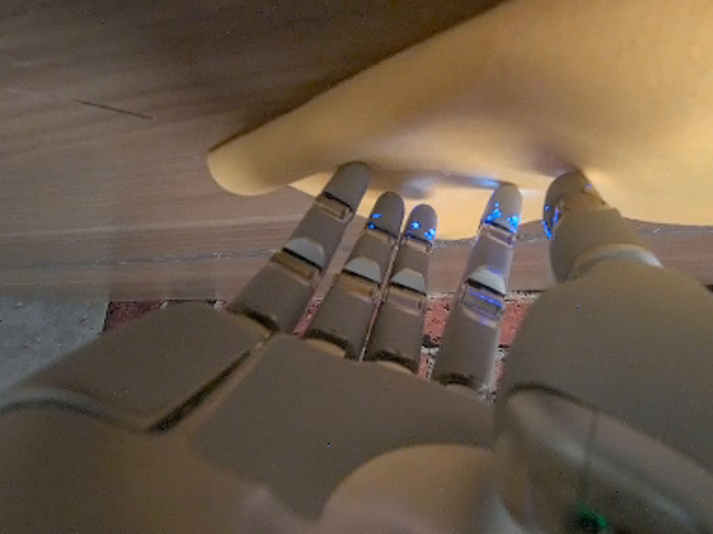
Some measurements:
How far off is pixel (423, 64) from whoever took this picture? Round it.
10 cm
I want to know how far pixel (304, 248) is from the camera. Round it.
11 cm
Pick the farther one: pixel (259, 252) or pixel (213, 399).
pixel (259, 252)
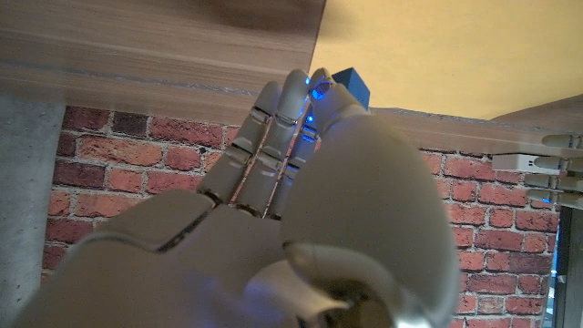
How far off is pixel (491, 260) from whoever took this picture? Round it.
66 cm
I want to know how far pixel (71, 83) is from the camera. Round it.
34 cm
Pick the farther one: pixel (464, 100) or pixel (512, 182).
pixel (512, 182)
